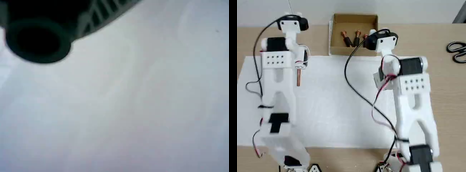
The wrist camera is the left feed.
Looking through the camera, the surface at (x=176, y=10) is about 0.245 m away.
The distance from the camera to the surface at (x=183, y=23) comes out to 0.248 m.
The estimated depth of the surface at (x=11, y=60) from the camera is 0.257 m.
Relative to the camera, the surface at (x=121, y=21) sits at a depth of 0.247 m.
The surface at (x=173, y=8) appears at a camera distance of 0.244 m.
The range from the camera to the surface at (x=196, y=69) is 0.259 m.
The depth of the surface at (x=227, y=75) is 0.258 m.
